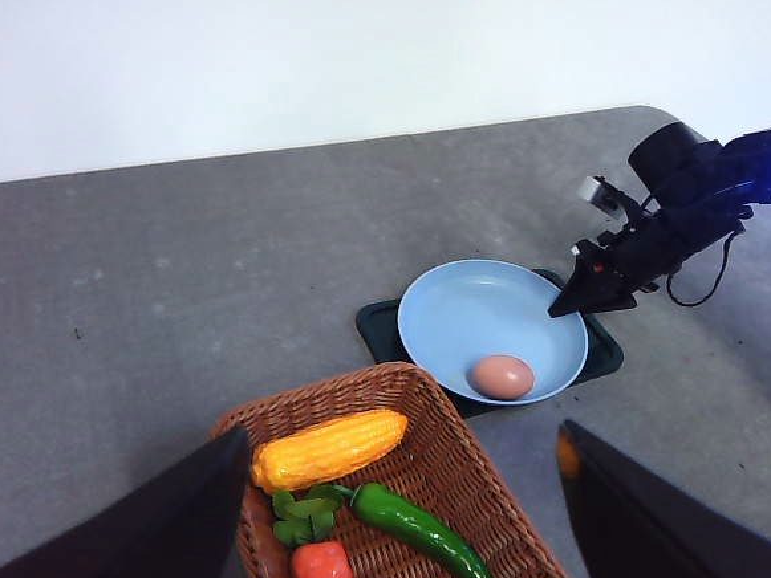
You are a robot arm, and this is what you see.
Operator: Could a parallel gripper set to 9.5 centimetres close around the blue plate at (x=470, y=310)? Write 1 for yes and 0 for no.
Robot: 0
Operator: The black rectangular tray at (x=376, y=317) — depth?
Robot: Approximately 66.5 centimetres.
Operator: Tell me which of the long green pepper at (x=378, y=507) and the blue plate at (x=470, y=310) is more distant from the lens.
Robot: The blue plate.
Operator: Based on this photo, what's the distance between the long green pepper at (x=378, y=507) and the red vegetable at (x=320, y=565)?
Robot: Approximately 6.3 centimetres.
